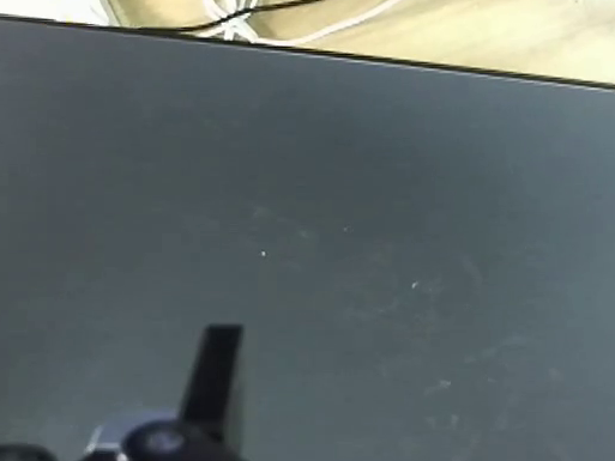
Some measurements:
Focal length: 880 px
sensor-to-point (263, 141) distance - 0.553 m.
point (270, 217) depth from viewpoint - 0.566 m.
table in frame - Yes.
